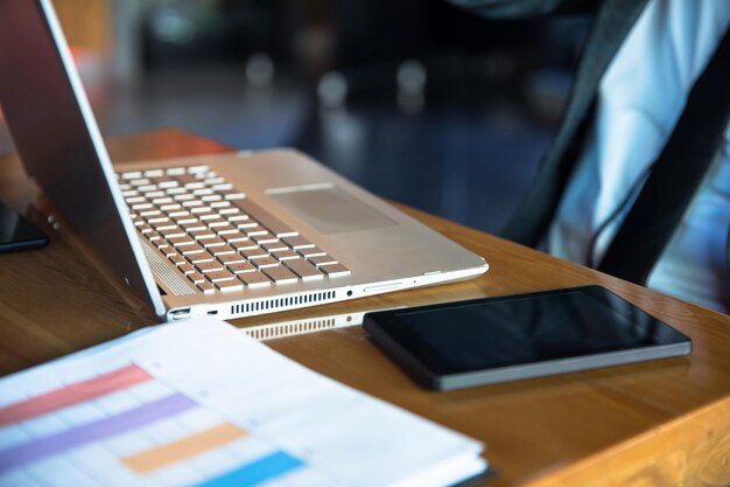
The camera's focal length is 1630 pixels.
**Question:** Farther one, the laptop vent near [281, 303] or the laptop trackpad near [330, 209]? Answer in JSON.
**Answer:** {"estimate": "laptop trackpad"}

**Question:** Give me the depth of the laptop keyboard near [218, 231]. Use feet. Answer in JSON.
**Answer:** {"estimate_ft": 4.0}

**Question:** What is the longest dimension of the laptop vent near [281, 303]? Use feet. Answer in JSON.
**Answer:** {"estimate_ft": 0.2}

